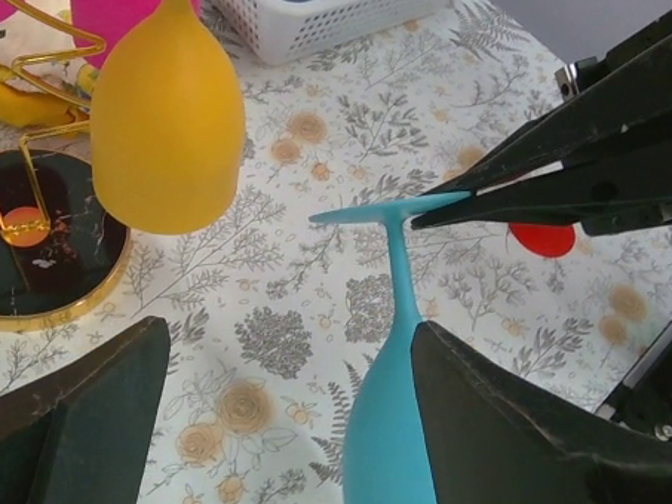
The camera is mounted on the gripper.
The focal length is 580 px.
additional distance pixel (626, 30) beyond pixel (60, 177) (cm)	30
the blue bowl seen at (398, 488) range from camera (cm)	23
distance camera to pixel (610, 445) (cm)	8
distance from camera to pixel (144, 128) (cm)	25
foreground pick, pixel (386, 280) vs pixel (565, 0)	pixel (386, 280)
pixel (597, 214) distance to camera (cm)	25
